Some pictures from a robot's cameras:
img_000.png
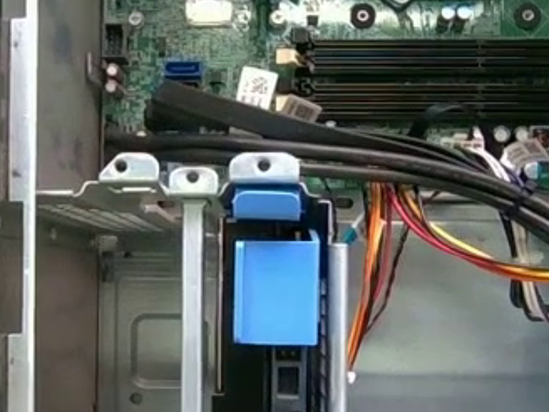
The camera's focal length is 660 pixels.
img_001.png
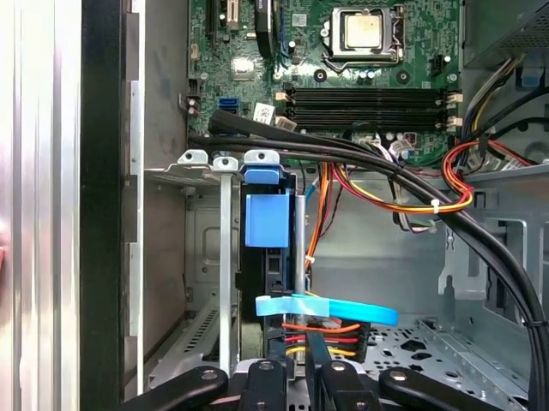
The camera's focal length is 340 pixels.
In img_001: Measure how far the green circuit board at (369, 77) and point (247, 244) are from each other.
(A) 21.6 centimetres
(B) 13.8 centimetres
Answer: (A) 21.6 centimetres
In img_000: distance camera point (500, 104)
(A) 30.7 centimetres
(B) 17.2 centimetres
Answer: (A) 30.7 centimetres
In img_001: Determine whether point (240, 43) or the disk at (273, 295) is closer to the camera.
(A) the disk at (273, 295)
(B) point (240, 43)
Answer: (A) the disk at (273, 295)
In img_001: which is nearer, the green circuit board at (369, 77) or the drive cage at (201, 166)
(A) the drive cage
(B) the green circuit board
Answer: (A) the drive cage
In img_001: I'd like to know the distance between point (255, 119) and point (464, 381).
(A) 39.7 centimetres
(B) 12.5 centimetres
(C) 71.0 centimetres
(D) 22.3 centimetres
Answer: (D) 22.3 centimetres
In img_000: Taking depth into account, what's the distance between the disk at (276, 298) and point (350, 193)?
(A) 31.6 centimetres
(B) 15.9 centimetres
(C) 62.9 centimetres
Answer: (B) 15.9 centimetres
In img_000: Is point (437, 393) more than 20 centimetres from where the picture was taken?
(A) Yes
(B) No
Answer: (A) Yes
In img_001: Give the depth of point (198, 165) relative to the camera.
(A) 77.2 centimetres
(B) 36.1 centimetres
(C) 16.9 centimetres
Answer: (C) 16.9 centimetres
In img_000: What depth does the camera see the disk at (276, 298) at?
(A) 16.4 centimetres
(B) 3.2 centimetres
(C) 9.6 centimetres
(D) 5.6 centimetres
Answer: (A) 16.4 centimetres
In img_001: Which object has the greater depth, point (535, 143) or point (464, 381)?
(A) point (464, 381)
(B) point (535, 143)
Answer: (B) point (535, 143)
